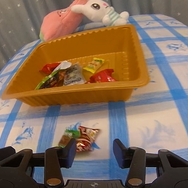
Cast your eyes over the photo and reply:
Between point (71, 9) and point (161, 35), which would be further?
point (71, 9)

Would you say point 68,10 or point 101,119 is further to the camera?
point 68,10

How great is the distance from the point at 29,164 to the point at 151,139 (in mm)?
157

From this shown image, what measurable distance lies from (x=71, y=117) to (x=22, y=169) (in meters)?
0.178

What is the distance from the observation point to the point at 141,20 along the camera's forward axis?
515mm

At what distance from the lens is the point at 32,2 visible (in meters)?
0.577

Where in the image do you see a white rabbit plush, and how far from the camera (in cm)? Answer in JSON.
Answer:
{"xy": [102, 11], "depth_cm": 39.9}

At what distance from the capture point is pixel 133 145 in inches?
6.77

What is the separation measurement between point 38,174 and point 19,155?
12.4cm

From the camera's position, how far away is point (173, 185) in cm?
4.5

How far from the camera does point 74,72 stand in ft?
0.916

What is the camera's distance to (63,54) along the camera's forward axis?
0.366 metres

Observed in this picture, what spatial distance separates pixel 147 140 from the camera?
172 mm

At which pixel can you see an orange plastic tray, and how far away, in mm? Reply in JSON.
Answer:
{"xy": [76, 96], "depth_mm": 225}

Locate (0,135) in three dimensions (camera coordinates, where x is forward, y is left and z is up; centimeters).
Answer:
(24.7, 20.8, -8.7)

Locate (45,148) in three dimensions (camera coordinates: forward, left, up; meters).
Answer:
(0.202, 0.079, -0.087)

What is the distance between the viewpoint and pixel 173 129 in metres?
0.171

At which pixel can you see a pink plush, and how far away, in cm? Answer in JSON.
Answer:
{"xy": [61, 25], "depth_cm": 44.1}

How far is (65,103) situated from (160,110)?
16.7 cm

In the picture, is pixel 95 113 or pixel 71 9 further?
pixel 71 9
